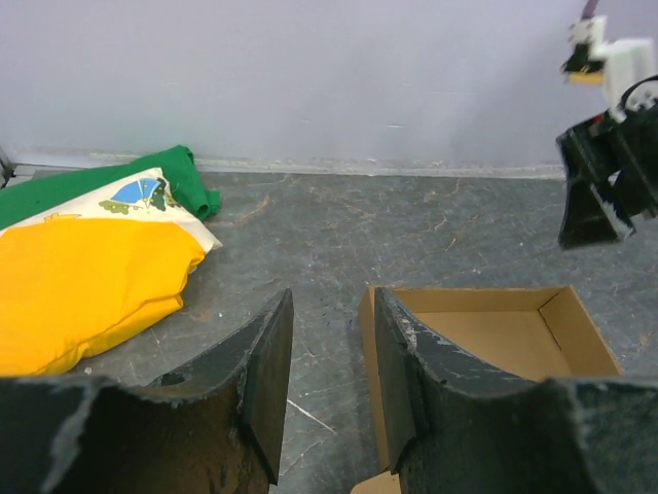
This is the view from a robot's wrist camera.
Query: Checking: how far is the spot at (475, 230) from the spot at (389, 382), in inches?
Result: approx 22.3 in
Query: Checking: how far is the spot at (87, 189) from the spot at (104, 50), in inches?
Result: approx 7.1 in
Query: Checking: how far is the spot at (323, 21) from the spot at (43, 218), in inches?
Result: approx 16.3 in
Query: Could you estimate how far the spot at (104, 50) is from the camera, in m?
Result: It's 0.503 m away.
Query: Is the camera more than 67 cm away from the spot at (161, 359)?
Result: no
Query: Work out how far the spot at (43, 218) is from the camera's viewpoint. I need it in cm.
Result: It's roughly 46.1 cm from the lens.
